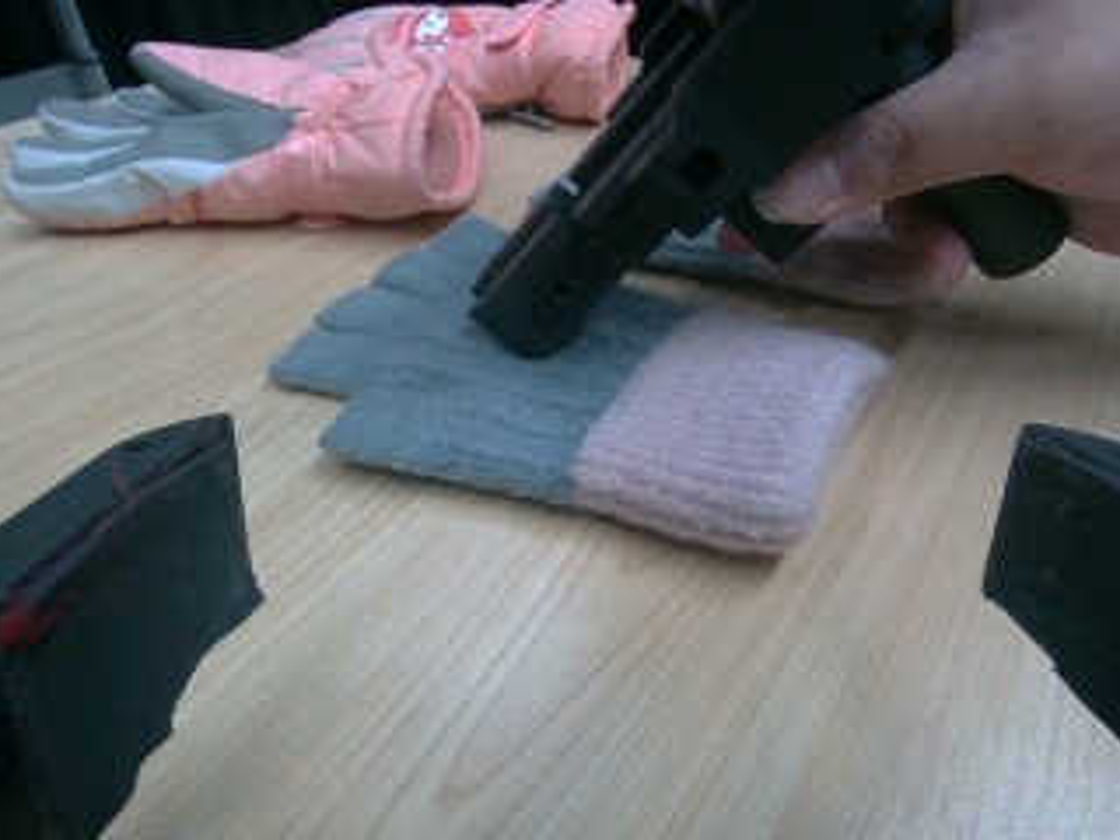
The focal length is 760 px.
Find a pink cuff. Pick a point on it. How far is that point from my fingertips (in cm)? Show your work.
Where the fingertips would meet: at (610, 471), depth ≈ 11.4 cm
Pink cuff: at (729, 432), depth ≈ 17.0 cm
Forward = object depth - fingertip depth = 17.0 - 11.4 = 5.6 cm
Right of the fingertips ≈ 3.2 cm
Down from the fingertips ≈ -0.5 cm
Straight-line distance = √(forward² + right² + down²) = √(5.6² + 3.2² + (-0.5)²) = 6.5 cm
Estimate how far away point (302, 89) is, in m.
0.326
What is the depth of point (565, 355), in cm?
21.1
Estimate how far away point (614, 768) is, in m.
0.131
